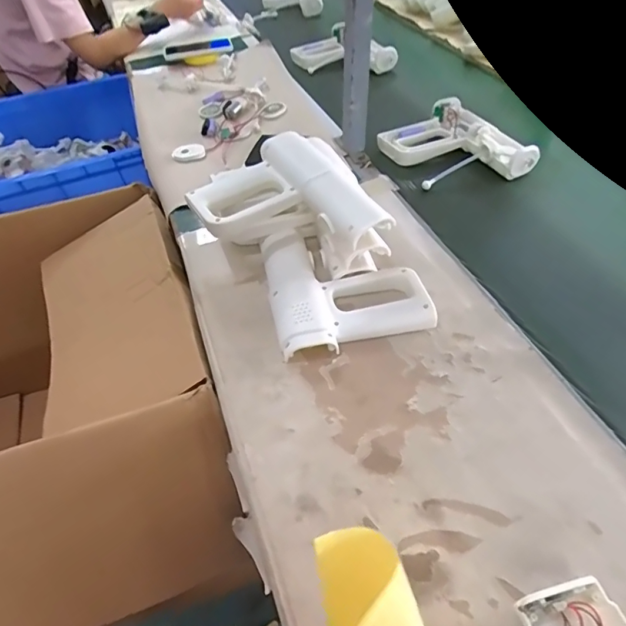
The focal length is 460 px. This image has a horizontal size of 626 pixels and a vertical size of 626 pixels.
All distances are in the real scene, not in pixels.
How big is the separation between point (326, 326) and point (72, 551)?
36.2 centimetres

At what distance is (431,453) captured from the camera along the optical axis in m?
0.44

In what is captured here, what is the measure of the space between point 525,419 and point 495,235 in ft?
1.32

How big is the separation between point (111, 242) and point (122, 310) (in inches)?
4.76

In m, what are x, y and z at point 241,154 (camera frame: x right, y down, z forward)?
(-0.126, -0.279, 0.809)

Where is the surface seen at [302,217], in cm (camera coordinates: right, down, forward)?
(-1.5, -13.0, 63.0)

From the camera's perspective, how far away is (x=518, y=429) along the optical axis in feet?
1.48

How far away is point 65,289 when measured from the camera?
719 millimetres

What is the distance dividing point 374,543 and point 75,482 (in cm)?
33.9

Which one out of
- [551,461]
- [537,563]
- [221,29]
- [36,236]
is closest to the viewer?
[537,563]

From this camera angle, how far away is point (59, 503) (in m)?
0.48

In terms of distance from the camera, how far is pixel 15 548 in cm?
47.7

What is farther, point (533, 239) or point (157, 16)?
point (157, 16)

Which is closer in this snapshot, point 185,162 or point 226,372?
point 226,372

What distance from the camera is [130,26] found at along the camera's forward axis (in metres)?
1.20

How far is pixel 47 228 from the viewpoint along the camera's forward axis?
2.579ft

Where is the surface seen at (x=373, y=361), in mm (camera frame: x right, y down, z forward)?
(68, 55, 518)

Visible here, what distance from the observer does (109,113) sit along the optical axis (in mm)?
1255

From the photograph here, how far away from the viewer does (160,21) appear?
1.20 metres

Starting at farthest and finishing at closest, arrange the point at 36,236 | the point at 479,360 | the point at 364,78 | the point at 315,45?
the point at 315,45 → the point at 36,236 → the point at 364,78 → the point at 479,360

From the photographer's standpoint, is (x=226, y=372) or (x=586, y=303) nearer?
(x=226, y=372)

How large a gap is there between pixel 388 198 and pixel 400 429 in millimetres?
366

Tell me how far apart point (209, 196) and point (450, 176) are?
1.314 ft
